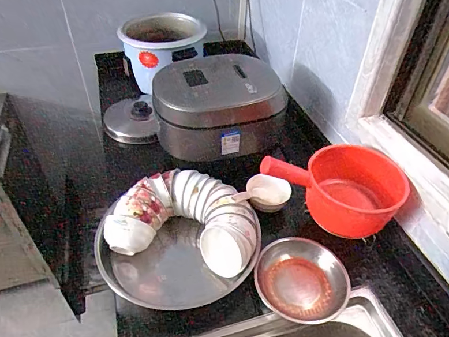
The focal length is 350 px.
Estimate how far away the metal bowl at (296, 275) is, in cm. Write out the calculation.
Endpoints: (254, 281), (350, 281)
Real span ≈ 19.0 cm
Span in the image = 350 - 254 = 96 px
Distance from the camera = focal length × real span / span in the image = 350 × 19.0 / 96 = 69.3 cm
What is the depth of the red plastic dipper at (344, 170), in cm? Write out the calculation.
Endpoints: (260, 173), (404, 173)
Real span ≈ 29.6 cm
Span in the image = 404 - 260 = 144 px
Distance from the camera = focal length × real span / span in the image = 350 × 29.6 / 144 = 71.9 cm
